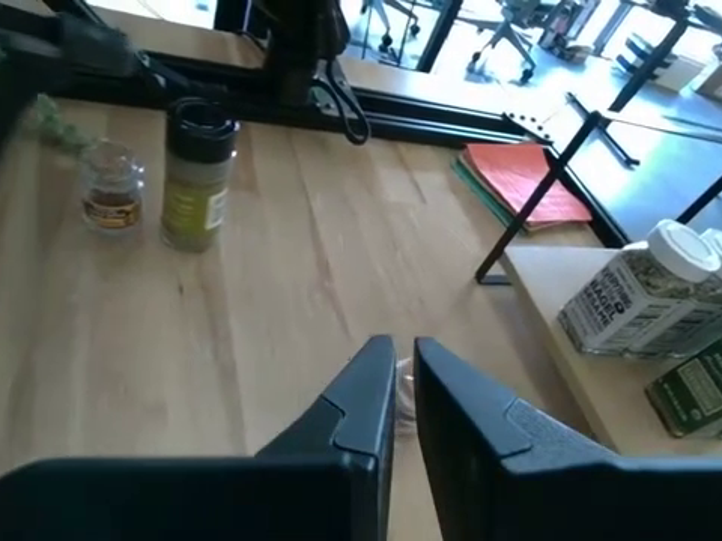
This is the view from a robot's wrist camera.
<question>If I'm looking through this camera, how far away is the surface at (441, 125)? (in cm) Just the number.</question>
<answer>61.4</answer>
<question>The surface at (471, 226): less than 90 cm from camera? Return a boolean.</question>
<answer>true</answer>
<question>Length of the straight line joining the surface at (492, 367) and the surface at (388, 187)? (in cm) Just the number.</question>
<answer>21.8</answer>
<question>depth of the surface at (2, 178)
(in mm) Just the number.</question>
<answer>356</answer>
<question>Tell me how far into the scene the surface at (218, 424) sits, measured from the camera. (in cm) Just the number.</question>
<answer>29.2</answer>
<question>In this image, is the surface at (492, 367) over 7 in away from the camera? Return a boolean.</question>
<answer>true</answer>
